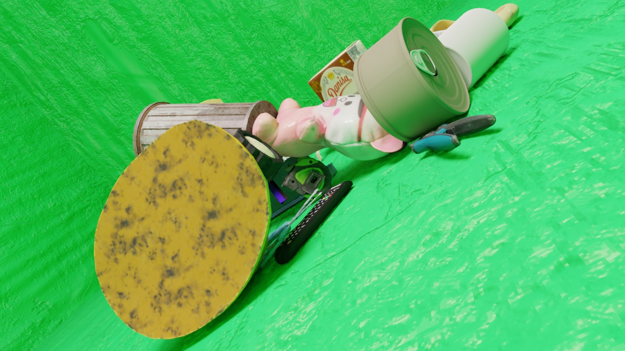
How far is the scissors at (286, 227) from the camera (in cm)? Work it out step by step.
Edge pixels: (320, 191), (258, 265)
True size parallel to the image plane ≈ 13.1 cm
Size in the image = √((320 − 258)² + (265 − 191)²) = 97 px
Focal length ≈ 450 px
Depth = focal length × true size / size in the image = 450 × 13.1 / 97 = 60.8 cm
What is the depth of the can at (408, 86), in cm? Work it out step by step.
Edge pixels: (404, 18), (463, 114)
True size parallel to the image plane ≈ 13.4 cm
Size in the image = √((463 − 404)² + (114 − 18)²) = 113 px
Depth = focal length × true size / size in the image = 450 × 13.4 / 113 = 53.4 cm
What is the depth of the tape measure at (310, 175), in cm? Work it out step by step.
Edge pixels: (283, 181), (331, 181)
True size parallel to the image plane ≈ 7.1 cm
Size in the image = 331 − 283 = 48 px
Depth = focal length × true size / size in the image = 450 × 7.1 / 48 = 66.6 cm
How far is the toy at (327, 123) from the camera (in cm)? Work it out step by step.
Edge pixels: (251, 132), (390, 133)
True size parallel to the image plane ≈ 19.0 cm
Size in the image = √((390 − 251)² + (133 − 132)²) = 139 px
Depth = focal length × true size / size in the image = 450 × 19.0 / 139 = 61.5 cm
